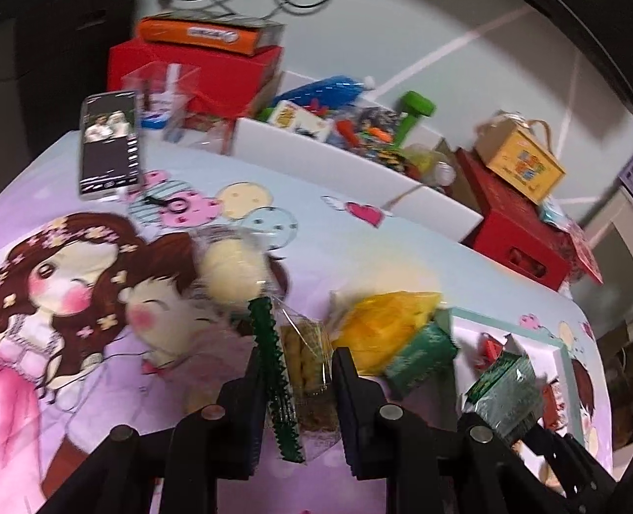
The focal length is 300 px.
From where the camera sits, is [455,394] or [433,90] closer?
[455,394]

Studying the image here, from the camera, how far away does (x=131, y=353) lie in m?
0.190

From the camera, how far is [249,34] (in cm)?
39.5

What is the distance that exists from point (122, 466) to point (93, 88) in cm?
63.7

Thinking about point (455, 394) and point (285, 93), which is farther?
point (285, 93)

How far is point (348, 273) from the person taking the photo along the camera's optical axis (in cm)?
31.9

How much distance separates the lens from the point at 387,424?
0.070m

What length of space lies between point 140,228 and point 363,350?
233mm

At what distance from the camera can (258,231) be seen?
0.312 m

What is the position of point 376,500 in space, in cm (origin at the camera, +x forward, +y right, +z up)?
(18.2, 5.3, -19.4)

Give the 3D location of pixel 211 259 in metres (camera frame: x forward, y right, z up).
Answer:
(0.227, -0.082, -0.001)

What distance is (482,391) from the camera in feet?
0.511

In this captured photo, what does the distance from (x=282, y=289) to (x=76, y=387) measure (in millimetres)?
201

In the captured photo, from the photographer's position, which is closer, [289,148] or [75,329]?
[75,329]

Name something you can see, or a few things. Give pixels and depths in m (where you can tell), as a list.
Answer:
- clear cookie packet (301, 369)
- phone (109, 152): 0.276 m
- orange box (205, 31): 0.387 m

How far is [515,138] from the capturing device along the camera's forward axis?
0.528 m

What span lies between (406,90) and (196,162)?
1.677 feet

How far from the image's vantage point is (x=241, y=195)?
0.336 metres
